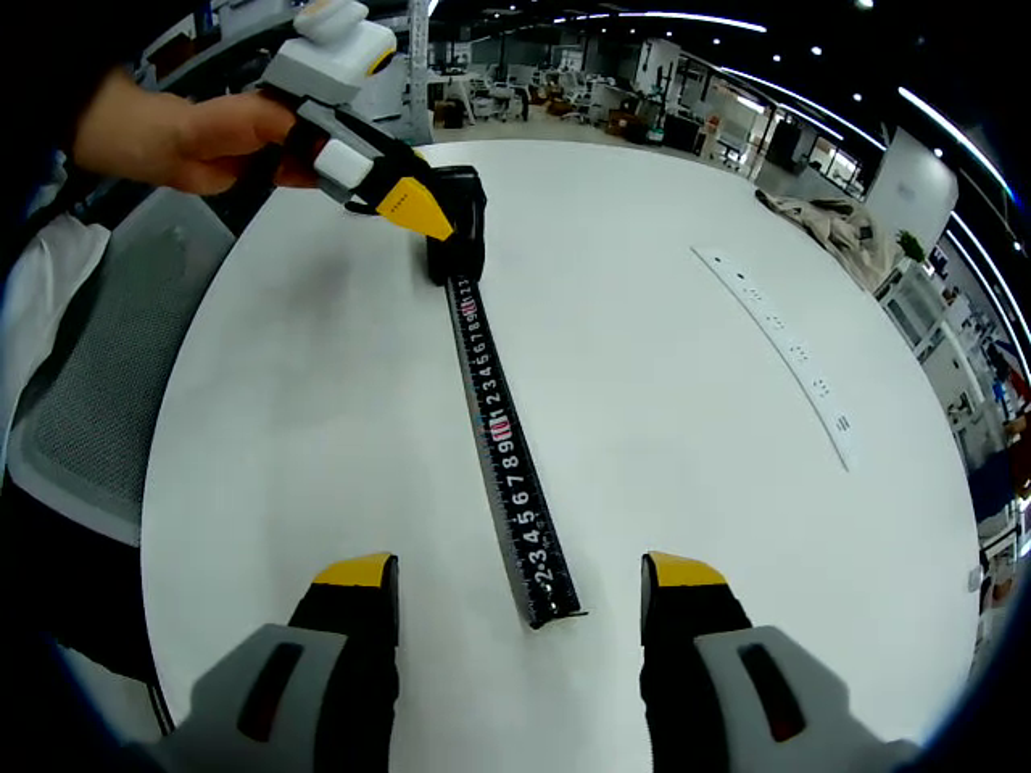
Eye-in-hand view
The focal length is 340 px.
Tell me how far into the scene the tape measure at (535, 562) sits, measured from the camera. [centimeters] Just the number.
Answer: 14.4
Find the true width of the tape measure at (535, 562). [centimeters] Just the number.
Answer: 2.5
